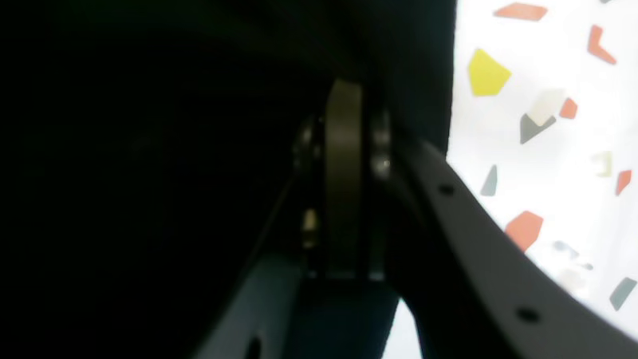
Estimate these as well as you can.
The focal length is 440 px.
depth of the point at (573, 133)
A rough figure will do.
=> 12 cm.
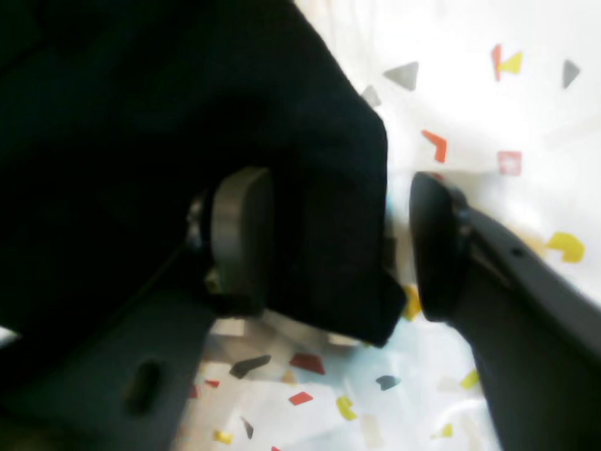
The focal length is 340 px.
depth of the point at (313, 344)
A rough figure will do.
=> 13 cm.
